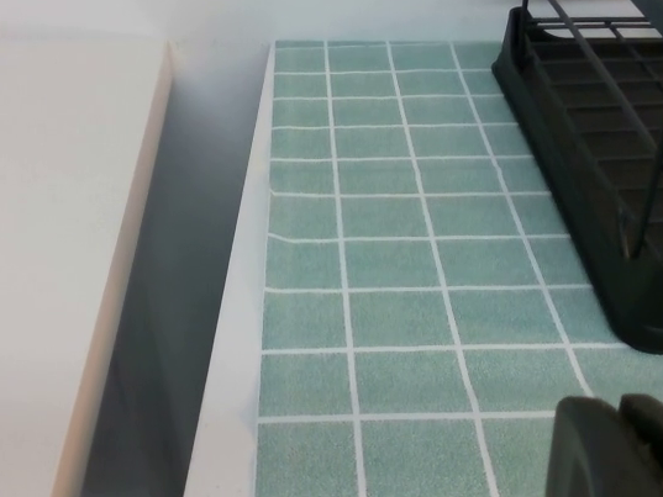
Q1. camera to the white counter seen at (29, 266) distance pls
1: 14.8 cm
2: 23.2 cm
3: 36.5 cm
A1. 3

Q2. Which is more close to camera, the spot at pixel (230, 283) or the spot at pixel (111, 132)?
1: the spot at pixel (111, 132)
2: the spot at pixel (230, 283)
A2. 2

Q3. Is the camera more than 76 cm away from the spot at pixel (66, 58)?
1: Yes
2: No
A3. 2

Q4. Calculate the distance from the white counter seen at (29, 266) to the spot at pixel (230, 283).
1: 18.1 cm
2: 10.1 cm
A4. 2

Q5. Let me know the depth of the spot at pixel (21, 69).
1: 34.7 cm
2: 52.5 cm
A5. 2

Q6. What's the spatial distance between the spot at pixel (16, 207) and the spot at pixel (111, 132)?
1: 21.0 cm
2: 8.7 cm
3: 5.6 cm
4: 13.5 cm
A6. 2

